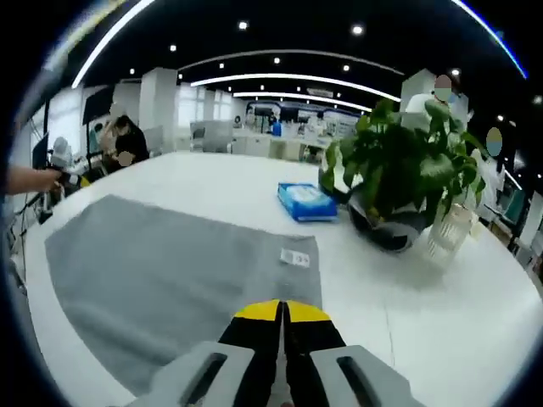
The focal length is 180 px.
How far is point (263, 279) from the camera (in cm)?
23.6
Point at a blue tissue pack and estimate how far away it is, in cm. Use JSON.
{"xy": [305, 202], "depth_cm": 39.1}
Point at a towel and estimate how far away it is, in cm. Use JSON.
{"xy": [170, 271], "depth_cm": 21.9}
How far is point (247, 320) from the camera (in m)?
0.08
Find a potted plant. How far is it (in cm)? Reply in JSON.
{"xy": [399, 170], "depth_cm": 22.6}
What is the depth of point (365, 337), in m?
0.16
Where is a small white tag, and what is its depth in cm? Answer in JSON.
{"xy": [294, 258], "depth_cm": 28.1}
